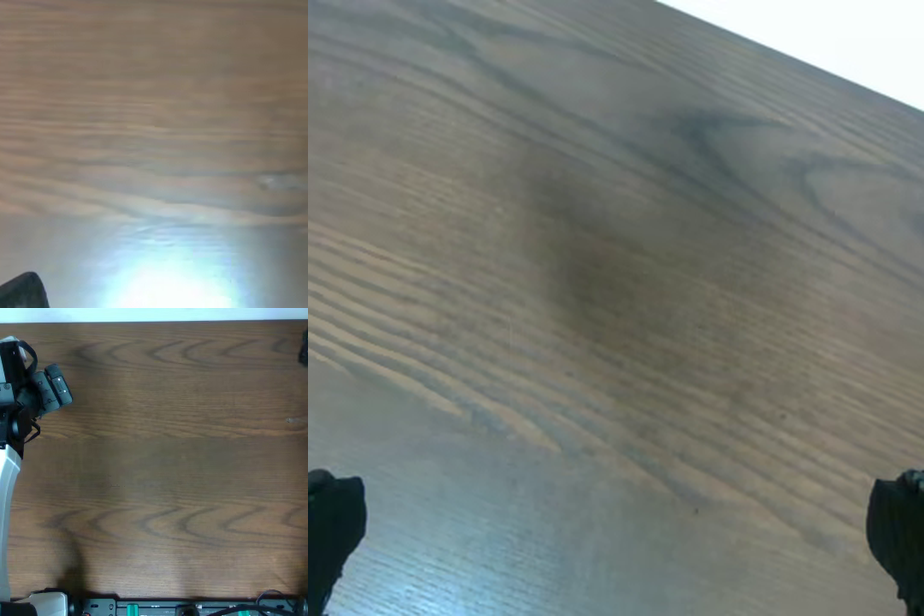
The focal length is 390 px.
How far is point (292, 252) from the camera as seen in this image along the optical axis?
0.33 meters

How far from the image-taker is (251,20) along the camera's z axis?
32.9 cm

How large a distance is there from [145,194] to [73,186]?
70mm

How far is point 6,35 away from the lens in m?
0.39

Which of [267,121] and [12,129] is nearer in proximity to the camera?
[267,121]

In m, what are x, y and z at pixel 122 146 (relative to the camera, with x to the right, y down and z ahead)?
(-0.026, -0.006, 0.369)

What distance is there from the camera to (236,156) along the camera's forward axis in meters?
0.34

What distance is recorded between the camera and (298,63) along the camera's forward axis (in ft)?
1.05

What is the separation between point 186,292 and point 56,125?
7.79 inches

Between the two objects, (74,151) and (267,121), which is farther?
(74,151)

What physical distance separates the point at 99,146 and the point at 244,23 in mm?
172

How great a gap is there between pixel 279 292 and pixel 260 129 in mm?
150

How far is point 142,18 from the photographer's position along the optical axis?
13.99 inches

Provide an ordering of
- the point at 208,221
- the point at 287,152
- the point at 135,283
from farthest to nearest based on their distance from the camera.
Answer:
the point at 135,283
the point at 208,221
the point at 287,152

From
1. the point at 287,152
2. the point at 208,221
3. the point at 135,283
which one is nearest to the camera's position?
the point at 287,152

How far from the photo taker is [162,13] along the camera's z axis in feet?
1.15

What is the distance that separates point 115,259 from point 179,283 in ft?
0.21

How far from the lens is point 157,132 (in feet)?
1.18

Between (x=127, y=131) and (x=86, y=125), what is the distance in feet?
0.13

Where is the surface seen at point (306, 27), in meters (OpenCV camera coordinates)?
(0.129, -0.109, 0.316)

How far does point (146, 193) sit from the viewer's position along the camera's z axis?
0.37 meters

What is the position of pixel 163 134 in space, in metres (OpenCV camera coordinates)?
(0.010, -0.017, 0.357)

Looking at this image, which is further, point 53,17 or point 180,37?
point 53,17
